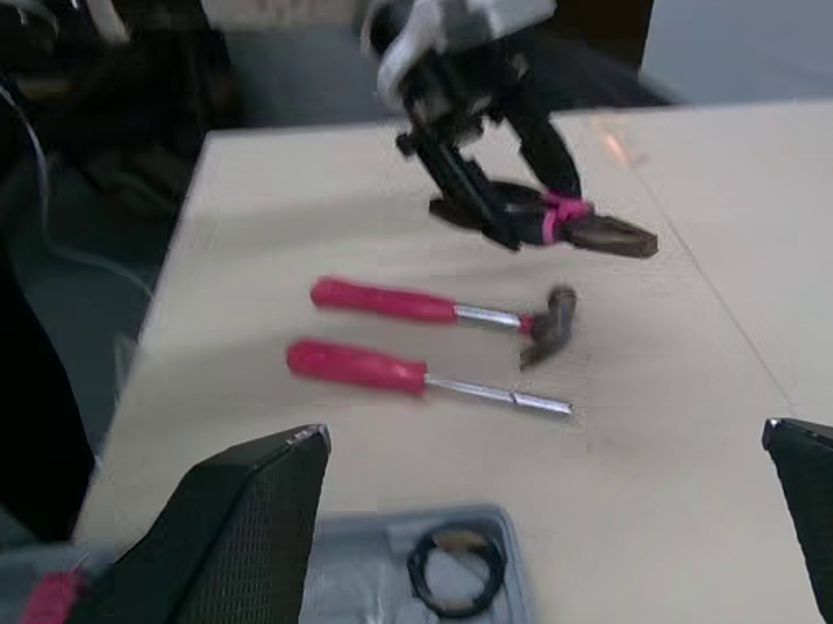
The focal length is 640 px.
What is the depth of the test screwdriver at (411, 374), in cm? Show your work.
True size ≈ 17.4 cm
Edge pixels: (288, 354), (566, 401)
Size in pixels = √((566 - 288)² + (401 - 354)²) = 282 px
Depth = focal length · true size / size in pixels = 640 · 17.4 / 282 = 39.5 cm
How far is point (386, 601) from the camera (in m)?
0.296
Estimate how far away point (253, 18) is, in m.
0.294
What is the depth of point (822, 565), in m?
0.087
